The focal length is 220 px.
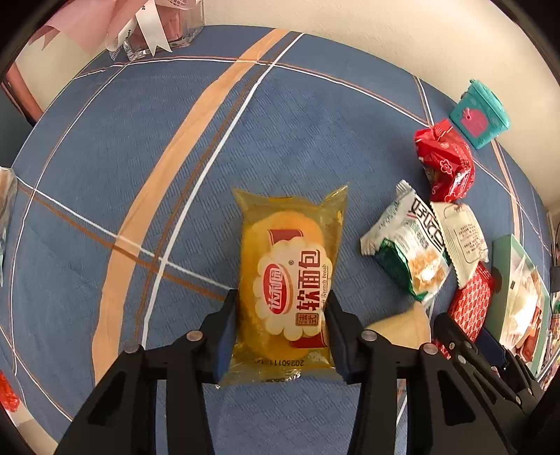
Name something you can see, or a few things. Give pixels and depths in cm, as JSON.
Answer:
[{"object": "yellow bread packet", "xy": [289, 279], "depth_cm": 8.8}]

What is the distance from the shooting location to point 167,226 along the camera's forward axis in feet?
0.424

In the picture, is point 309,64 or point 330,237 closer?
point 330,237

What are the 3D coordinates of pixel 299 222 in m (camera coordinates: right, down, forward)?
(0.009, -0.008, 0.095)

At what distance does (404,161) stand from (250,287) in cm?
17.2

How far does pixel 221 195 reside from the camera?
5.46 inches

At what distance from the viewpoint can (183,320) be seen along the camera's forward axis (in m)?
0.117

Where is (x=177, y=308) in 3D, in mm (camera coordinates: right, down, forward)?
(-63, 42, 118)

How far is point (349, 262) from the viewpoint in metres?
0.136

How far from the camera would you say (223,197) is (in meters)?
0.138

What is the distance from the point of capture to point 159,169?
13.9cm

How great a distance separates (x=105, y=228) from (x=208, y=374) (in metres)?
0.135

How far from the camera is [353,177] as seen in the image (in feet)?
0.497

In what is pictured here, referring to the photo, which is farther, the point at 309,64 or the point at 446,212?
the point at 309,64

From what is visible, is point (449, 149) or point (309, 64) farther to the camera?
point (309, 64)

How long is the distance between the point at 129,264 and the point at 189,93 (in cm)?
16.5

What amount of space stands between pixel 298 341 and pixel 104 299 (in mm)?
136

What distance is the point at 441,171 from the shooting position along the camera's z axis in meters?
0.131
